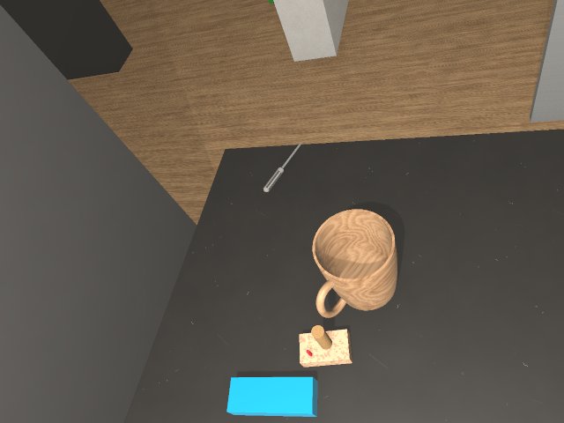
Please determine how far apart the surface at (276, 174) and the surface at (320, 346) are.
12.4 inches
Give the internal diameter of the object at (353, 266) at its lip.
3.6 inches
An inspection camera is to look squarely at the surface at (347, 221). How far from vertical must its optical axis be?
88°
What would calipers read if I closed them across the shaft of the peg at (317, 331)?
0.6 inches
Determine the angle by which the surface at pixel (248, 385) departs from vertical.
90°
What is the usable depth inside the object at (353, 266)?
4.1 inches
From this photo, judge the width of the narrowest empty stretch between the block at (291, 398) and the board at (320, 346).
0.7 inches
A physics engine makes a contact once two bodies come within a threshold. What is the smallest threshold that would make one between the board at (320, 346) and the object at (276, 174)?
10.4 inches
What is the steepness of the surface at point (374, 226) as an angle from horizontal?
88°
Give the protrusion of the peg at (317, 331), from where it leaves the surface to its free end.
1.8 inches
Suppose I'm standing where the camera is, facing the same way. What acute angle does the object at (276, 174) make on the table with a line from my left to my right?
55°
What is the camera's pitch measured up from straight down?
39°
